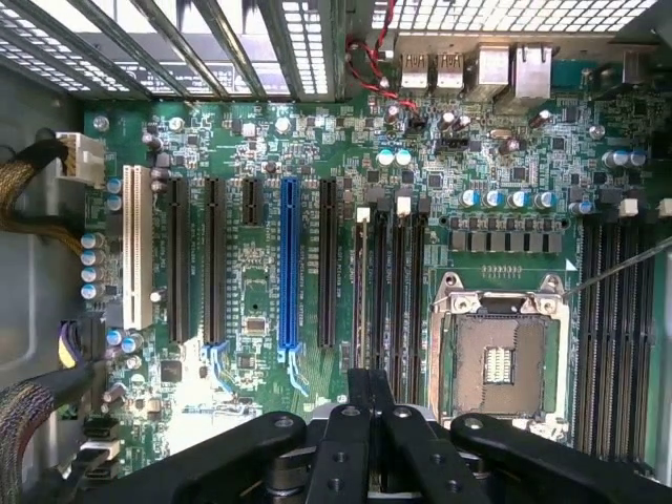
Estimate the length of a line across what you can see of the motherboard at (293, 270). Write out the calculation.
True size ≈ 28.2 cm
Endpoints: (84, 280), (608, 255)
Apparent size = √((608 - 84)² + (280 - 255)²) = 525 px
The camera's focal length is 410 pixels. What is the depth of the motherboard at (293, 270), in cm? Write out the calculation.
Depth = focal length · true size / apparent size = 410 · 28.2 / 525 = 22.0 cm
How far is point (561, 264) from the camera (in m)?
0.225
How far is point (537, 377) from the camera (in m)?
0.227
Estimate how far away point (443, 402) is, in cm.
22.7
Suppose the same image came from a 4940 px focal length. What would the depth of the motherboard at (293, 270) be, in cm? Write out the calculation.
Depth = focal length · true size / apparent size = 4940 · 28.2 / 525 = 265.3 cm
